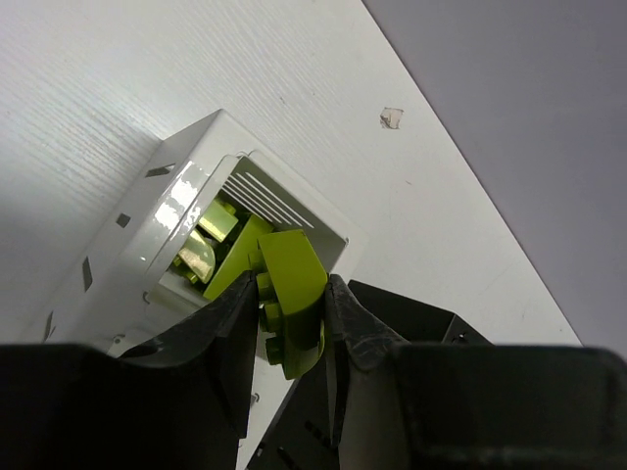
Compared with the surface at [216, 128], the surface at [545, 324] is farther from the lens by 44 centimetres.
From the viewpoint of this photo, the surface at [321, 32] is 33 centimetres away.
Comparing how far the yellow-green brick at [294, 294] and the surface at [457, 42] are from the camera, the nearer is the yellow-green brick at [294, 294].
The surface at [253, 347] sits 14 centimetres from the camera.
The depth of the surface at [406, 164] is 41 centimetres.
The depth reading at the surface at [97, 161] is 26 centimetres.
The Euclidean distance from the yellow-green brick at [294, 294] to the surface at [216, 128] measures 8 centimetres.
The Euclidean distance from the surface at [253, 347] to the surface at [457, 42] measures 33 centimetres.
